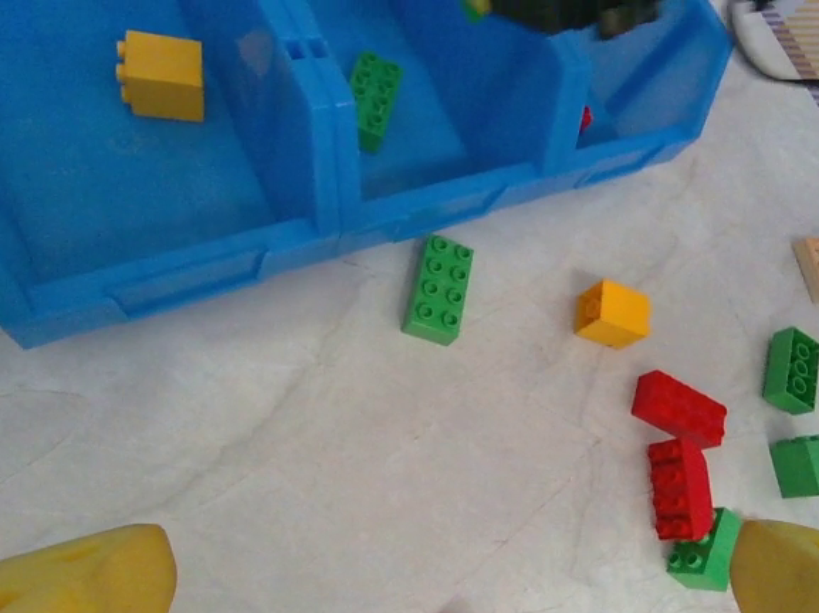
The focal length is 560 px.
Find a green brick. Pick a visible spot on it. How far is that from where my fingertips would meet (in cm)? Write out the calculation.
Where the fingertips would meet: at (450, 553), depth ≈ 9.3 cm
Green brick: at (440, 287), depth ≈ 34.5 cm
Ahead = object depth - fingertip depth = 34.5 - 9.3 = 25.2 cm
Right of the fingertips ≈ -0.4 cm
Down from the fingertips ≈ -6.9 cm
Distance = √(ahead² + right² + down²) = √(25.2² + (-0.4)² + (-6.9)²) = 26.1 cm
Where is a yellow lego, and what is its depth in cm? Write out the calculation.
Location: (159, 70)
Edges: (156, 117), (166, 35)
Apparent size = √((166 - 156)² + (117 - 35)²) = 83 px
Actual size ≈ 4.5 cm
Depth = focal length · actual size / apparent size = 560 · 4.5 / 83 = 30.4 cm
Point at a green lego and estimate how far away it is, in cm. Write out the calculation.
Location: (792, 358)
Edges: (767, 367), (818, 373)
Apparent size = √((818 - 767)² + (373 - 367)²) = 51 px
Actual size ≈ 4.0 cm
Depth = focal length · actual size / apparent size = 560 · 4.0 / 51 = 43.9 cm
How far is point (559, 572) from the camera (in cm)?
33.4
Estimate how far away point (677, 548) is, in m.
0.361
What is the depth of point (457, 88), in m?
0.397
